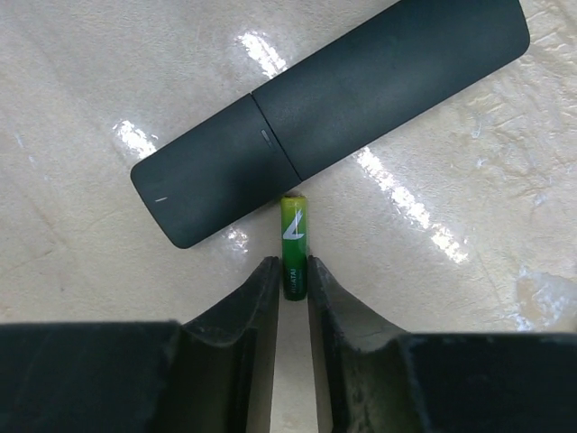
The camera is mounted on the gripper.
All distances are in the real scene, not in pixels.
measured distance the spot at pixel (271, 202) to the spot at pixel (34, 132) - 10cm
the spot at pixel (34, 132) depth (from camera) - 14cm
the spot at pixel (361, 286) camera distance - 15cm
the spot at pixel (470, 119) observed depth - 14cm
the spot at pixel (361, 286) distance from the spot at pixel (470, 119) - 8cm
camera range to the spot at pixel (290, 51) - 13cm
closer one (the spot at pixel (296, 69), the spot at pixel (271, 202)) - The spot at pixel (296, 69)
